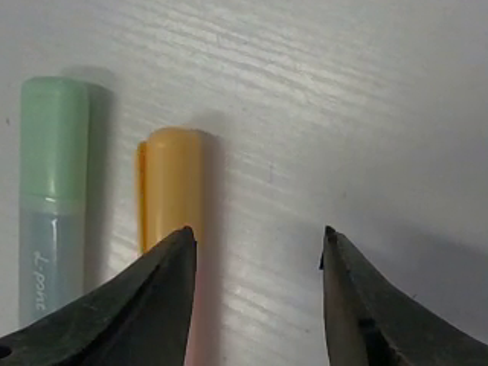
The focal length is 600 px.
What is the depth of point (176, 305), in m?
0.127
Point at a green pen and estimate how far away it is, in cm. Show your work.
Pixel: (54, 127)
Edges: (21, 201), (85, 202)
Size in pixels = sqrt((85 - 21)**2 + (202 - 201)**2) = 64 px
True size ~ 2.2 cm
Distance = focal length * true size / size in pixels = 600 * 2.2 / 64 = 20.6 cm
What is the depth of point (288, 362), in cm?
20.4
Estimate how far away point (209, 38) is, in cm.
20.1
